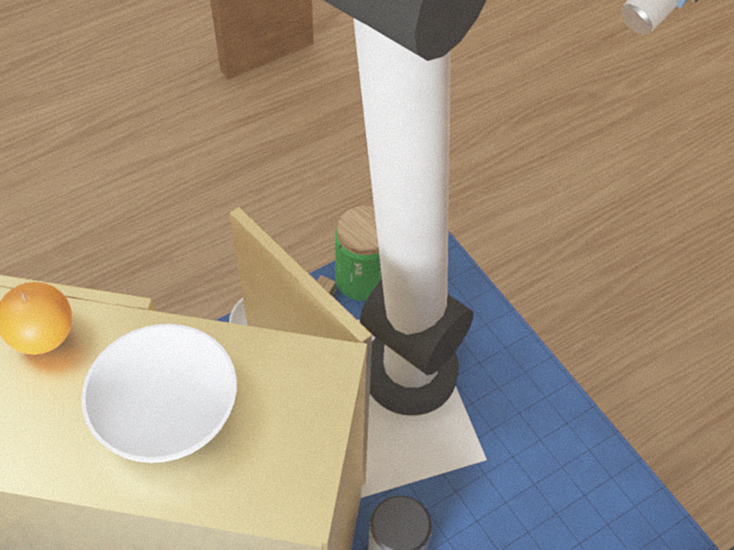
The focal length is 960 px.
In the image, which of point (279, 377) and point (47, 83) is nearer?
point (279, 377)

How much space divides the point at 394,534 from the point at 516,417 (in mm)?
296

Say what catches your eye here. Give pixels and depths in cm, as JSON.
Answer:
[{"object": "bowl", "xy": [159, 392], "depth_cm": 91.6}, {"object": "jar", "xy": [357, 253], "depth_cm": 134.9}]

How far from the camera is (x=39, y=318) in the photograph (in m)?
0.897

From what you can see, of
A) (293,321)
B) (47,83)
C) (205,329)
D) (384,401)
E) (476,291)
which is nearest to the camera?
(205,329)

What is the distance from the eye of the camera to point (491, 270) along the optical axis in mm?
2256

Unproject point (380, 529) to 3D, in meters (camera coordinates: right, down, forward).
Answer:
(0.016, 0.302, 1.136)

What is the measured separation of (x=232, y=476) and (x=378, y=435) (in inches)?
18.60

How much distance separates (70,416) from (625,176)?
1.830 m

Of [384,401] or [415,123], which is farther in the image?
[384,401]

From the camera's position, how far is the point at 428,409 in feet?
4.359

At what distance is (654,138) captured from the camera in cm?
250.4

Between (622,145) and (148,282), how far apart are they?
4.115 ft

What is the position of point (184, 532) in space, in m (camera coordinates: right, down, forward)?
(-0.165, 0.234, 0.868)

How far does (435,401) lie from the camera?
1320 millimetres

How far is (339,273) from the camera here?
4.658ft

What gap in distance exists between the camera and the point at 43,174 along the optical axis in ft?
7.868

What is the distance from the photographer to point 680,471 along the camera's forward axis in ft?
6.487
